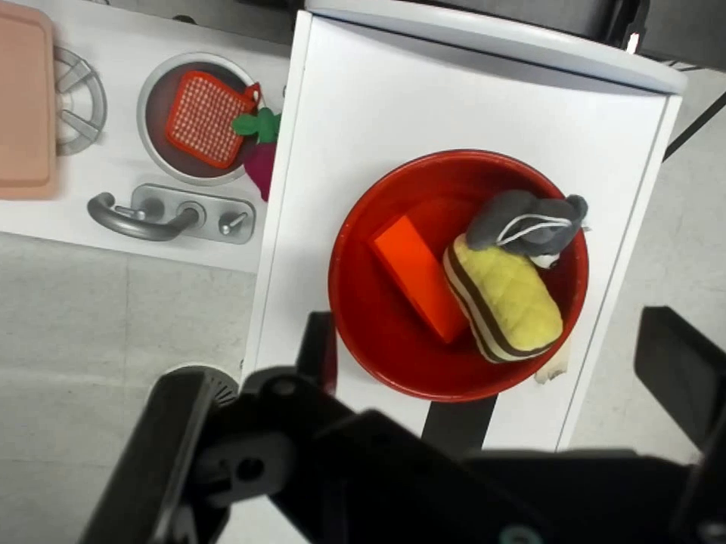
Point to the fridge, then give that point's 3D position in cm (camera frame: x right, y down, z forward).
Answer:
(360, 99), at (-0.2, -11.1, 35.7)

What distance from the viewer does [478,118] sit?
36.2cm

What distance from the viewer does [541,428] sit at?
17.02 inches

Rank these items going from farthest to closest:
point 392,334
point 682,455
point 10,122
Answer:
point 682,455, point 10,122, point 392,334

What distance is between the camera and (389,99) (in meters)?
0.357

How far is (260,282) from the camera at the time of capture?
15.30 inches

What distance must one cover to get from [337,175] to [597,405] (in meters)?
1.317

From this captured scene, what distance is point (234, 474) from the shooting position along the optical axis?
0.112 meters

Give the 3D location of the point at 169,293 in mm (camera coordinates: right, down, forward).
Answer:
(-434, 49, 1274)

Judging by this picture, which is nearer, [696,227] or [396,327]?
[396,327]

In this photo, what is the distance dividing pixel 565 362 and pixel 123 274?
1085 millimetres

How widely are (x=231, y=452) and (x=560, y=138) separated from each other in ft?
1.074

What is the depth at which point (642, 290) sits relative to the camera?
1.357 m

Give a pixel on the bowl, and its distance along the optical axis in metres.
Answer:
(390, 333), 0.388 metres

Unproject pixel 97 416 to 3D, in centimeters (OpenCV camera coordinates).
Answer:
(-63.0, 34.5, 135.1)

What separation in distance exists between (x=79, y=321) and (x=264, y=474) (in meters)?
1.320

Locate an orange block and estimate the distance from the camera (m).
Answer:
(417, 276), 0.370 m

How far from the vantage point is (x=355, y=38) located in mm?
346

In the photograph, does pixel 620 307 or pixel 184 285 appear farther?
pixel 620 307

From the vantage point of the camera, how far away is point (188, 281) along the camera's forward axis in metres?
1.268
